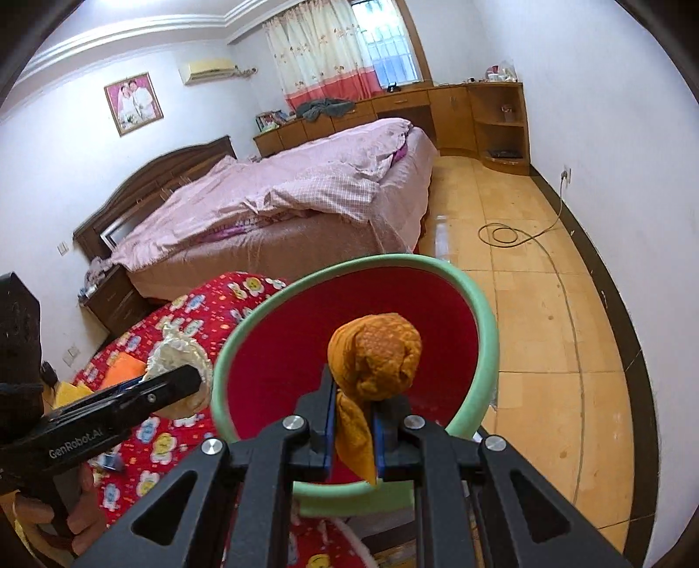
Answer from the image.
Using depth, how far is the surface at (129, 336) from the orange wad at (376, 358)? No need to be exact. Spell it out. five hundred forty-four millimetres
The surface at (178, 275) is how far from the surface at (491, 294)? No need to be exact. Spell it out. one thousand four hundred fifty-three millimetres
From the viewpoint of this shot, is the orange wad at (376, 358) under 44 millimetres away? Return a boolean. false
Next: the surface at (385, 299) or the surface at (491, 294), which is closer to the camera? the surface at (385, 299)
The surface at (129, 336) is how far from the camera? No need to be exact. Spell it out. three hundred ninety-two millimetres
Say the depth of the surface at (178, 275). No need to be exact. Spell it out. one thousand one hundred seventy-one millimetres
